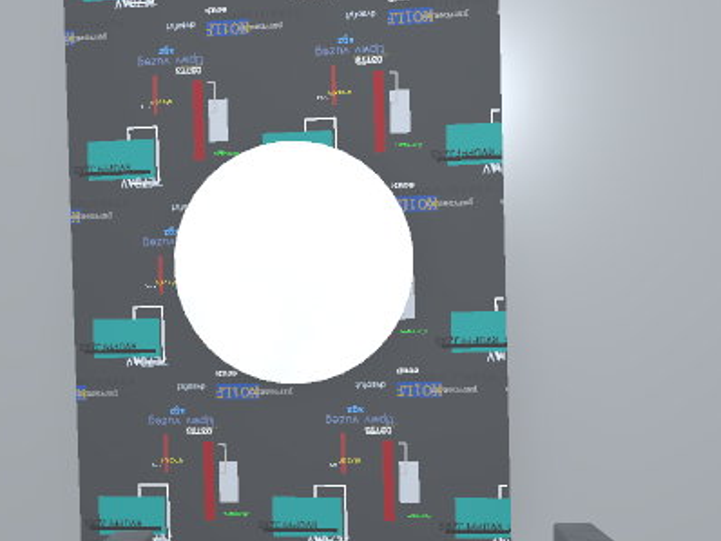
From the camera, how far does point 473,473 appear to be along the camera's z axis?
271 mm

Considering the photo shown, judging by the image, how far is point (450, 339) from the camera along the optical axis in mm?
273

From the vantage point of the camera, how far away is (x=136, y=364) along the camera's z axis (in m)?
0.284

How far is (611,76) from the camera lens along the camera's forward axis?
11.03 inches

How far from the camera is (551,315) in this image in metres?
0.281

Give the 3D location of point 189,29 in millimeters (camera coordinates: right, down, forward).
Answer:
(-64, -90, 284)

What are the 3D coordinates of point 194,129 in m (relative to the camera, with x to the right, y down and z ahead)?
(-0.062, -0.053, 0.283)

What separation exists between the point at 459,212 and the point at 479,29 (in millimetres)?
66

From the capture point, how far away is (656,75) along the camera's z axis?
27.9cm

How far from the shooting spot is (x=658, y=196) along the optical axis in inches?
10.93

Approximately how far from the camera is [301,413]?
0.911ft

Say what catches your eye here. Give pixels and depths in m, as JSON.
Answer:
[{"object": "coaster", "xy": [294, 261], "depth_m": 0.275}, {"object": "book", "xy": [227, 78], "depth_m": 0.283}]

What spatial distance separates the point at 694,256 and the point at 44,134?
25.5 cm

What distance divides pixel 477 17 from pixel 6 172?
0.194m
